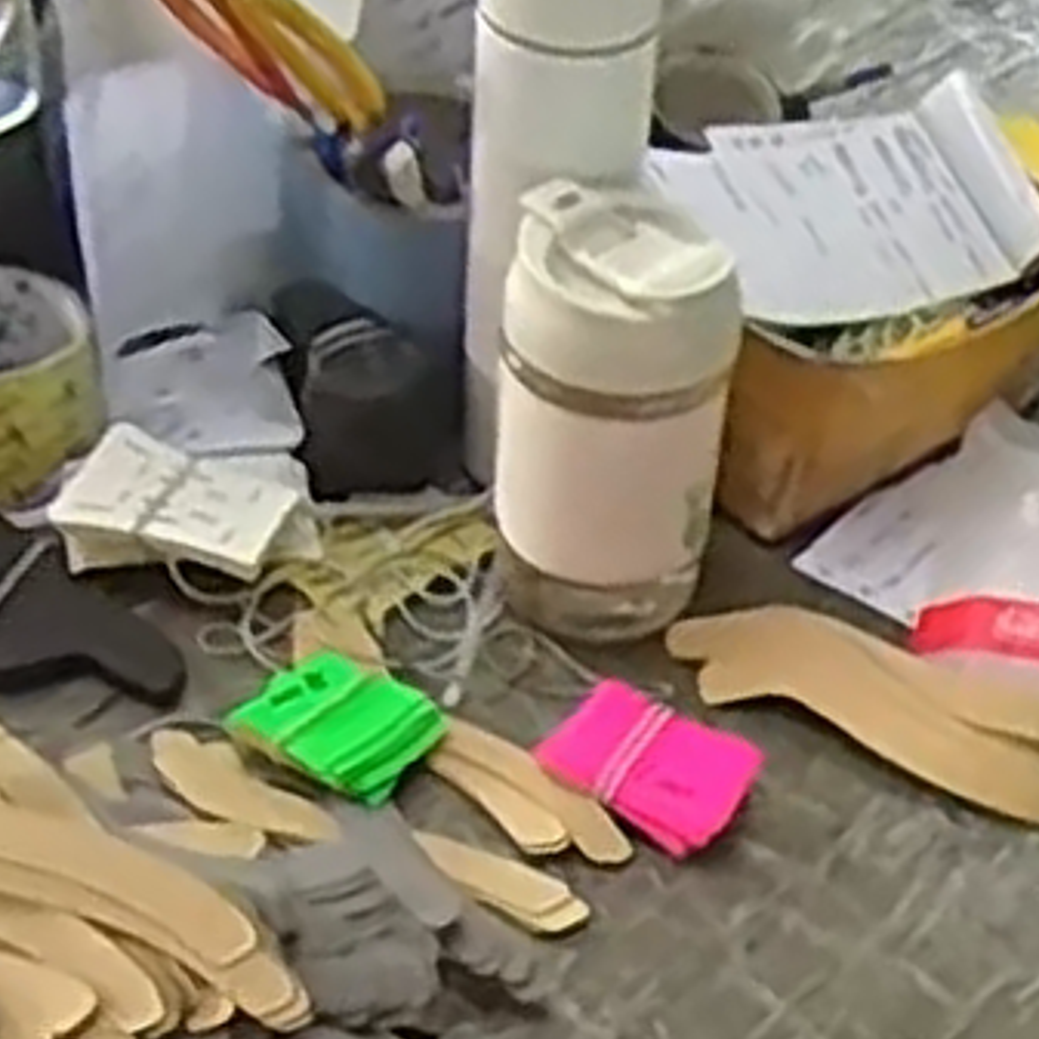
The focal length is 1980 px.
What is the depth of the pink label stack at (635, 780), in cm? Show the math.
Edges: (571, 713), (735, 821)
Physical size: about 7.0 cm
Size in pixels = sqrt((735 - 571)^2 + (821 - 713)^2) = 196 px
Depth = focal length * physical size / size in pixels = 1980 * 7.0 / 196 = 70.7 cm
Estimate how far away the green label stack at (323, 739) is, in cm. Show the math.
Edges: (267, 679), (418, 767)
Physical size: about 6.2 cm
Size in pixels = sqrt((418 - 267)^2 + (767 - 679)^2) = 175 px
Depth = focal length * physical size / size in pixels = 1980 * 6.2 / 175 = 70.1 cm
